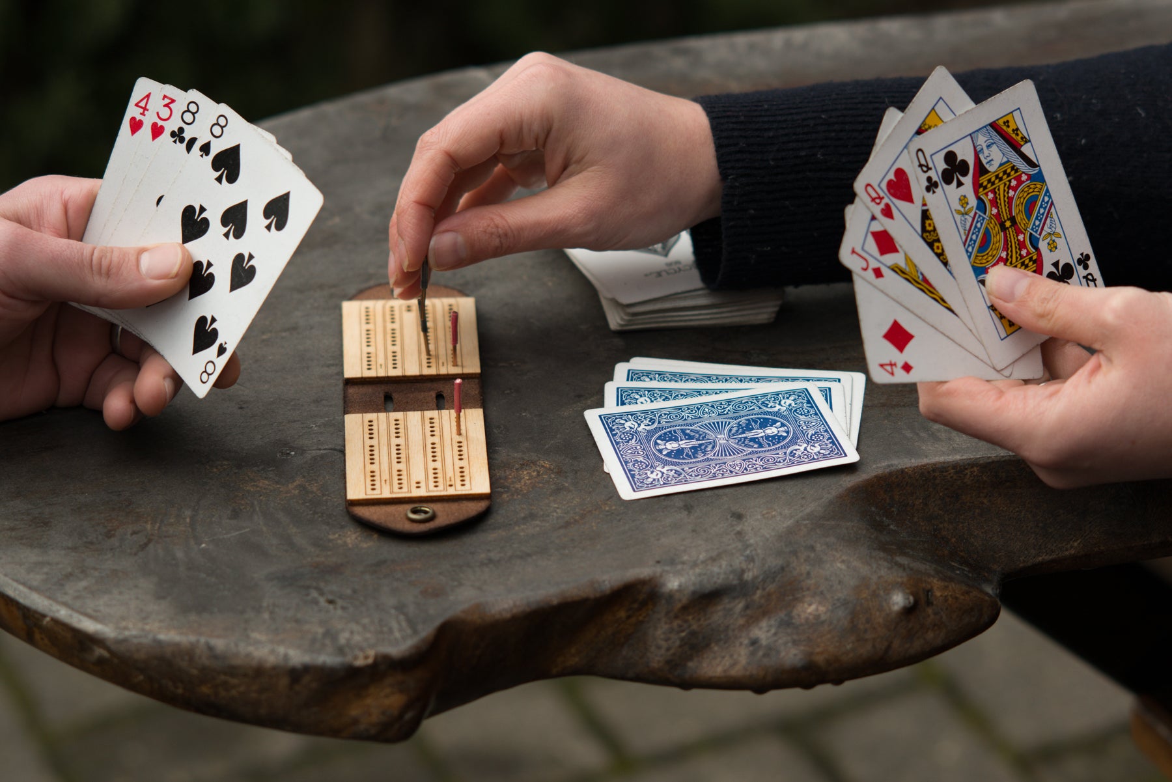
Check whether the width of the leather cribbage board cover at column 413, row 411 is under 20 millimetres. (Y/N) N
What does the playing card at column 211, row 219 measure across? The playing card at column 211, row 219: about 70 millimetres.
